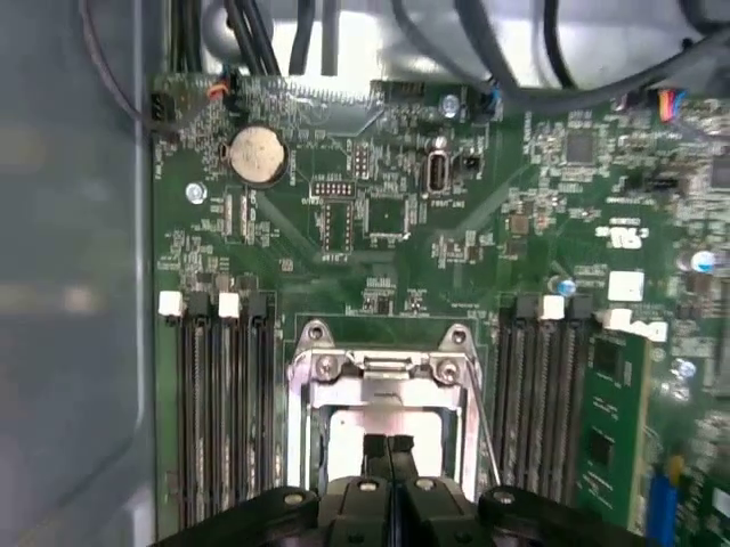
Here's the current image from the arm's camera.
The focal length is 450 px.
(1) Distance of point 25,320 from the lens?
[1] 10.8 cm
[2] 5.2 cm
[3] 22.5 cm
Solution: [1] 10.8 cm
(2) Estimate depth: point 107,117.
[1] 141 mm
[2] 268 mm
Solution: [1] 141 mm
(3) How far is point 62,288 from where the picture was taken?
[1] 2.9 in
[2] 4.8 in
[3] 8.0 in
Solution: [2] 4.8 in
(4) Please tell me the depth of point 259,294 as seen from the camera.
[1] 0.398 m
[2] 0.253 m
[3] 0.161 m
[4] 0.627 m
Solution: [3] 0.161 m
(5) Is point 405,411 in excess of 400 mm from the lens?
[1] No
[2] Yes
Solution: [1] No
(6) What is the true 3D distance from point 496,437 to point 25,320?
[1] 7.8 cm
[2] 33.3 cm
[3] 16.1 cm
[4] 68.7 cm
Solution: [3] 16.1 cm
